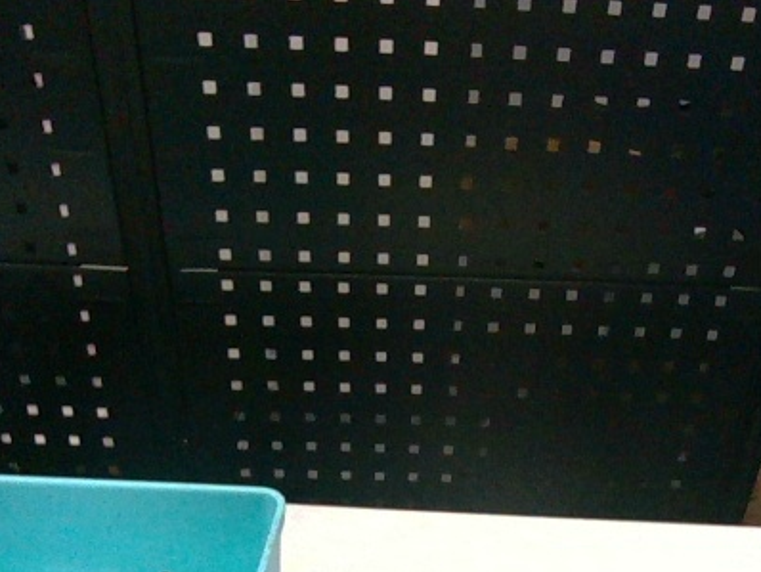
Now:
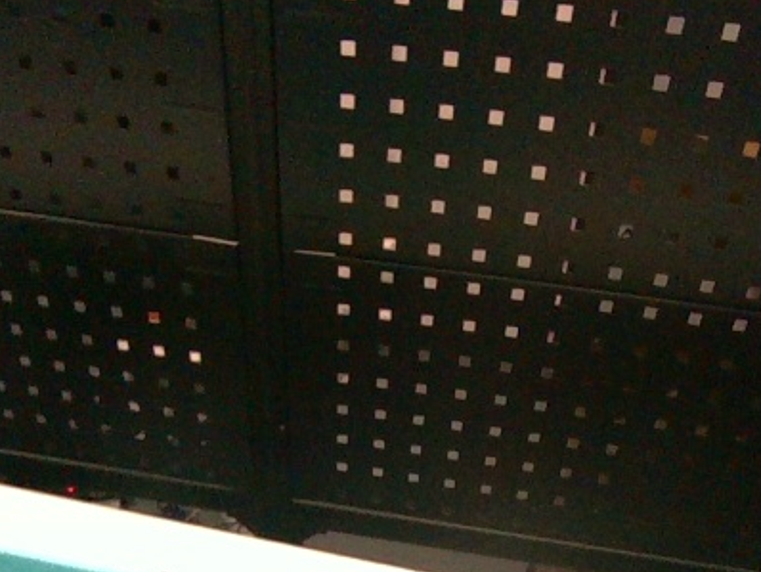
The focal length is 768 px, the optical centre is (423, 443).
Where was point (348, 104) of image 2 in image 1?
[215, 135]
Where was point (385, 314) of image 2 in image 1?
[268, 320]
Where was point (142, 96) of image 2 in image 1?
[28, 143]
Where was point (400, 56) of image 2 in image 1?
[255, 91]
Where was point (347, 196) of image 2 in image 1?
[222, 215]
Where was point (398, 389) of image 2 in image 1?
[288, 389]
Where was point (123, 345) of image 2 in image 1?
[24, 379]
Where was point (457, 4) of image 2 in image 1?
[298, 45]
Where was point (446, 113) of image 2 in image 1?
[300, 136]
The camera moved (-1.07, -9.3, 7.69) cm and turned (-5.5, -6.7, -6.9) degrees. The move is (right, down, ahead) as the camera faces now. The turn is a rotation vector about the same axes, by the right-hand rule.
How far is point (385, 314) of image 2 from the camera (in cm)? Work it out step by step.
Match in image 1: (268, 320)
Lens distortion: small
Corrected for the turn = (268, 320) rotated by (5.5, 6.7, 6.9) degrees = (378, 233)
Parallax in y = 233 - 314 = -81 px
Pixels from centre = 233 - 443 = -210 px
Depth = (focal length × move down - pixels from centre × move ahead) / parallax = (768 × (-9.3) - (-210) × 7.69) / (-81) = (-7142.4 - (-1614.9)) / (-81) = -5527.5 / (-81) = 68.2 cm
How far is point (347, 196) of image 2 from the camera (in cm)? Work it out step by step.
Match in image 1: (222, 215)
Lens distortion: small
Corrected for the turn = (222, 215) rotated by (5.5, 6.7, 6.9) degrees = (343, 120)
Parallax in y = 120 - 196 = -76 px
Pixels from centre = 120 - 443 = -323 px
Depth = (focal length × move down - pixels from centre × move ahead) / parallax = (768 × (-9.3) - (-323) × 7.69) / (-76) = (-7142.4 - (-2483.87)) / (-76) = -4658.53 / (-76) = 61.3 cm
